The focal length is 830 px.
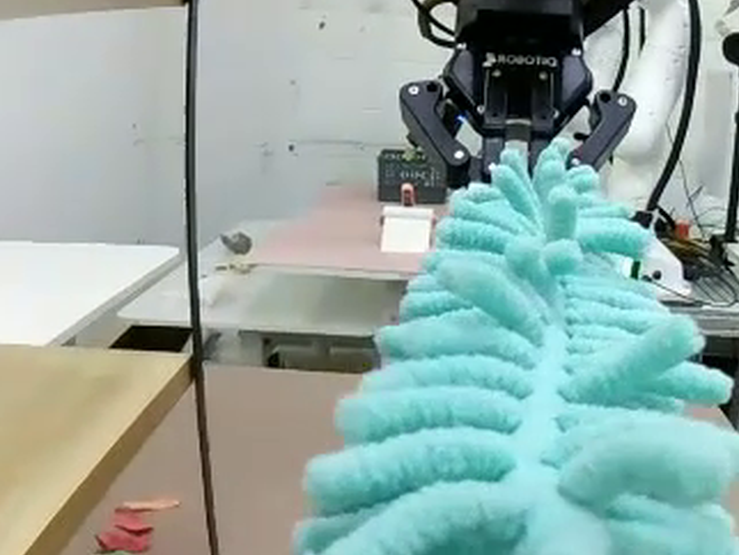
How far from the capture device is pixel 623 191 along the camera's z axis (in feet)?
5.428

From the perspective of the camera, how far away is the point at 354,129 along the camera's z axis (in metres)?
3.218

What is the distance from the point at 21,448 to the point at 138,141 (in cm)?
291.6

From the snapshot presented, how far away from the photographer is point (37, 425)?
31.3 cm

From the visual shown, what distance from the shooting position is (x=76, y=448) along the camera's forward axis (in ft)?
0.968

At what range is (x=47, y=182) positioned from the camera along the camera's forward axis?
7.728 feet

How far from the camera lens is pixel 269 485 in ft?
1.932

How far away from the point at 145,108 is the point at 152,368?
2.882 metres

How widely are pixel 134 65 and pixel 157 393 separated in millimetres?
2838

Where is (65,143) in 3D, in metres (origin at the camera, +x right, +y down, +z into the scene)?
(-0.948, -0.425, 2.458)

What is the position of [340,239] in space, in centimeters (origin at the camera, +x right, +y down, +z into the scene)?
(-6.7, -8.8, 192.2)

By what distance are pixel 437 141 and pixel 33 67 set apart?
6.895 feet

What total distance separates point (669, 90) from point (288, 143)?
1.909m

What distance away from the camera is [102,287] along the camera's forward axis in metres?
1.164

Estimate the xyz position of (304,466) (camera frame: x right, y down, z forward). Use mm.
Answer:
(-51, 143, 620)

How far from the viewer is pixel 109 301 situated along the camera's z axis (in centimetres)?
111.6

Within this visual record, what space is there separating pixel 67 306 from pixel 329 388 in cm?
47.7

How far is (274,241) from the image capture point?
1.906m
